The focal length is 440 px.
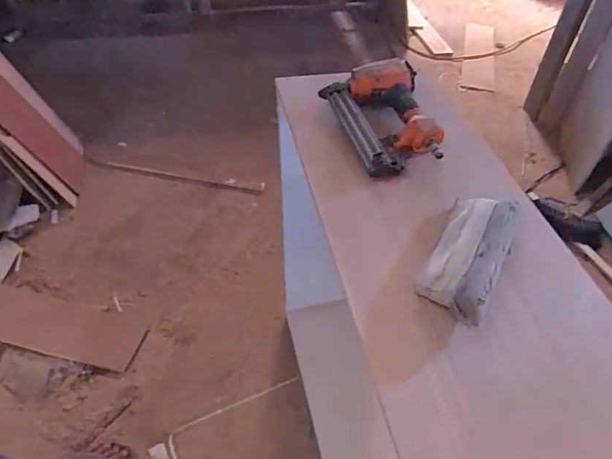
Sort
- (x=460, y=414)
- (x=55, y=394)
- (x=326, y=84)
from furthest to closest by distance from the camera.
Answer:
(x=55, y=394) > (x=326, y=84) > (x=460, y=414)

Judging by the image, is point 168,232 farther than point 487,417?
Yes

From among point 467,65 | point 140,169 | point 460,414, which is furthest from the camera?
point 467,65

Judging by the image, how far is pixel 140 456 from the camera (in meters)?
1.108

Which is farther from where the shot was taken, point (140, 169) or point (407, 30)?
point (407, 30)

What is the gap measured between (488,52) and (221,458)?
7.300 feet

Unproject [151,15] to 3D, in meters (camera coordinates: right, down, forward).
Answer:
(-0.743, -1.034, 2.174)

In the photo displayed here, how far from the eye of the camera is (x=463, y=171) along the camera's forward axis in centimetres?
62.2

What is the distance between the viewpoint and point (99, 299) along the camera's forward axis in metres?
1.379

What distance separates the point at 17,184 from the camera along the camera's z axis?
4.952ft

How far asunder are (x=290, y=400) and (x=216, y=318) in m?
0.341

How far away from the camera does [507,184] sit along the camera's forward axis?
571 millimetres

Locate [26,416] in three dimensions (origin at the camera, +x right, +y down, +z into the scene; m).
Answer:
(-0.702, 0.472, 1.161)

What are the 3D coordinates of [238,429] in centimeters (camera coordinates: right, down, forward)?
(-17.6, 53.2, 117.5)

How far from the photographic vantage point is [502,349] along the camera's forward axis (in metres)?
0.494

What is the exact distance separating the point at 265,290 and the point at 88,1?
182.8cm

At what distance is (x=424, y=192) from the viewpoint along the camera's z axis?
24.63 inches

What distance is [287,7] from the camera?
2468 millimetres

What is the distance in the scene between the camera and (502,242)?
51.1cm

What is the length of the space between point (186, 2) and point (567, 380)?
7.557ft

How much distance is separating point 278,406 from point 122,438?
0.397 m

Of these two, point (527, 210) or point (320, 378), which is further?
point (320, 378)

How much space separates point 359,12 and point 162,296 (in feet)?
6.493
